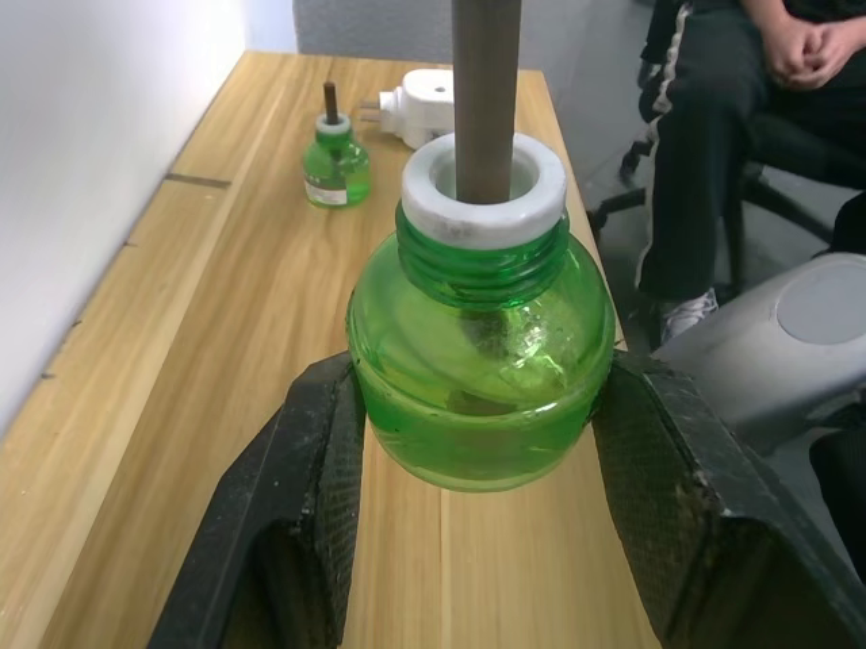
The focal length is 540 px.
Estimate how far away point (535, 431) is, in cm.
8.0
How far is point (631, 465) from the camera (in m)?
0.08
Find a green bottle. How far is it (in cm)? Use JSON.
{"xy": [479, 321], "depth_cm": 7.5}
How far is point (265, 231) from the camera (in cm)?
32.7
